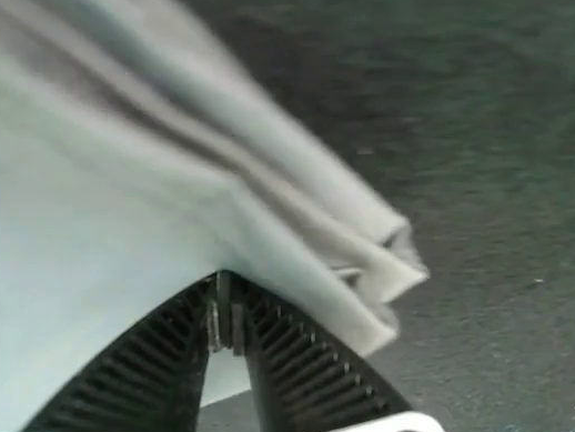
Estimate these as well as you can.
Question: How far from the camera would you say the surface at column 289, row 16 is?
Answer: About 9.4 cm.

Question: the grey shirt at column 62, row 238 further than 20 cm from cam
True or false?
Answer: False.

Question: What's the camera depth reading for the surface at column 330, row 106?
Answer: About 10.6 cm.

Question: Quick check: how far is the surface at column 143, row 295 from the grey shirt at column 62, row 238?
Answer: About 2.5 cm.

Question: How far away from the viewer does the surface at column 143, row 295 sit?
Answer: About 13.2 cm.

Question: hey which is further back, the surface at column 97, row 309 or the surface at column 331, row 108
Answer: The surface at column 97, row 309.

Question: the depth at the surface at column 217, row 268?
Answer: About 12.8 cm.

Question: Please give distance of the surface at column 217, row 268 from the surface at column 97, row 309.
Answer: About 3.5 cm.

